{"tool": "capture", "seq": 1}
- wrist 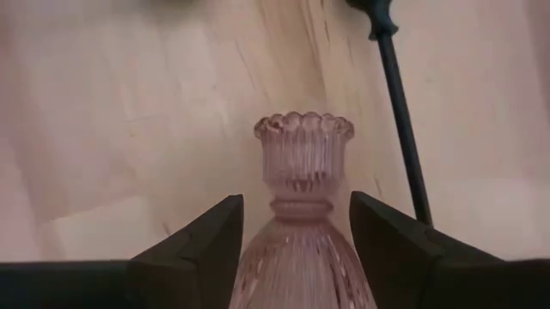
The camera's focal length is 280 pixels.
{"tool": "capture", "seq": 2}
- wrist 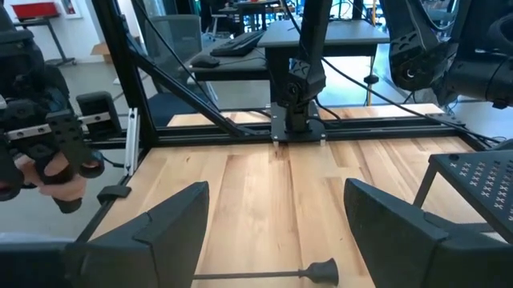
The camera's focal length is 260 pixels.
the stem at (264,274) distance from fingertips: 27.8 centimetres
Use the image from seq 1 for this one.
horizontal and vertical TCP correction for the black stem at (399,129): right 4.8 centimetres and up 2.2 centimetres
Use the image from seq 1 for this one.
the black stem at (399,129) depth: 12.7 centimetres
